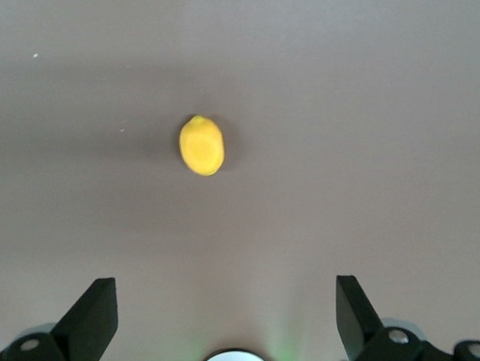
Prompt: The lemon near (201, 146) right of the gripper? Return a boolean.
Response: False

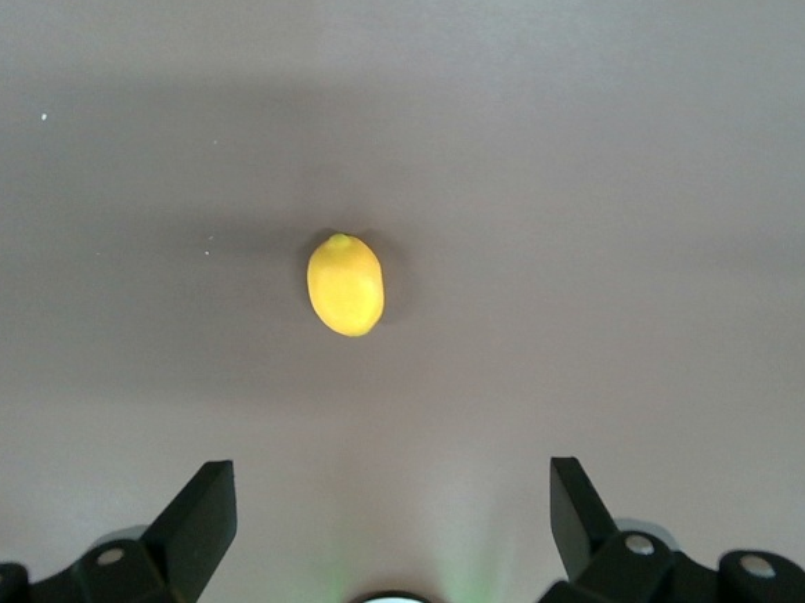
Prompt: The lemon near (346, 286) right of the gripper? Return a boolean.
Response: False

